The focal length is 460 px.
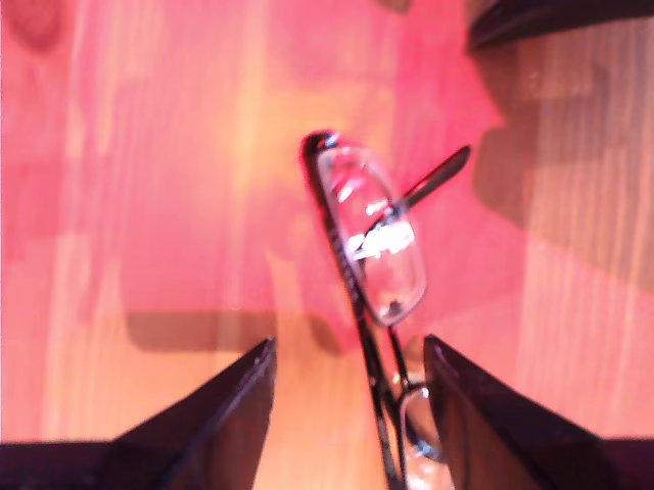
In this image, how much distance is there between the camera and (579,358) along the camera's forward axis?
5.94 inches

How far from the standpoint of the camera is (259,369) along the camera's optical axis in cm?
11.2

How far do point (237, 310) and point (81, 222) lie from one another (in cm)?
5.2

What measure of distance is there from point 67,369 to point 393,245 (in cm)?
10.3

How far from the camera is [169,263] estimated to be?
0.137 metres

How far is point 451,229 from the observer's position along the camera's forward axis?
0.479 feet

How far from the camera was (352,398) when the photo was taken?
14.4 cm

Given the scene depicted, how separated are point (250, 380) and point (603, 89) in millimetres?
141

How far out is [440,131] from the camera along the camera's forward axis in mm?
145

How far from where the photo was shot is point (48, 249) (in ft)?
0.438

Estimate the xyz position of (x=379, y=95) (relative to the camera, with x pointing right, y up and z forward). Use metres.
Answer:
(0.014, 0.048, 0.143)

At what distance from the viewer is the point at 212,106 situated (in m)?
0.138

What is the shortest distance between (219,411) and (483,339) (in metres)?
0.090

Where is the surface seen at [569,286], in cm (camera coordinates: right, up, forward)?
(7.6, -1.2, 15.0)

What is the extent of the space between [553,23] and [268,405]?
0.127m

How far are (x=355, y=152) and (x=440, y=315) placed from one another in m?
0.058

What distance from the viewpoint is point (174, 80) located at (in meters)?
0.136

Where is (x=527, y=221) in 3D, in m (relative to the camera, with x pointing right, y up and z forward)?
(0.062, 0.010, 0.148)
